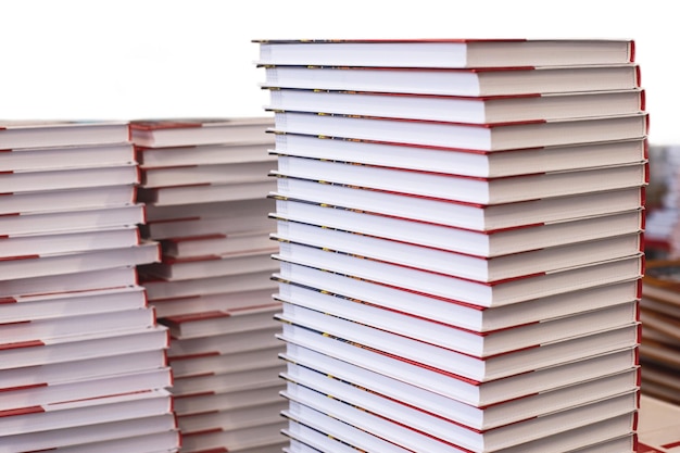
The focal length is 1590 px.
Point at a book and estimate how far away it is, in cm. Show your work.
Pixel: (442, 52)
Endpoints: (260, 52), (631, 52)
Size in the image = 631 - 260 = 371 px
Real size: about 26.0 cm
Distance = focal length * real size / size in the image = 1590 * 26.0 / 371 = 111.4 cm
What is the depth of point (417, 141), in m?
1.12
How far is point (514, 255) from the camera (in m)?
1.10
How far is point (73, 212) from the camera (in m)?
1.38
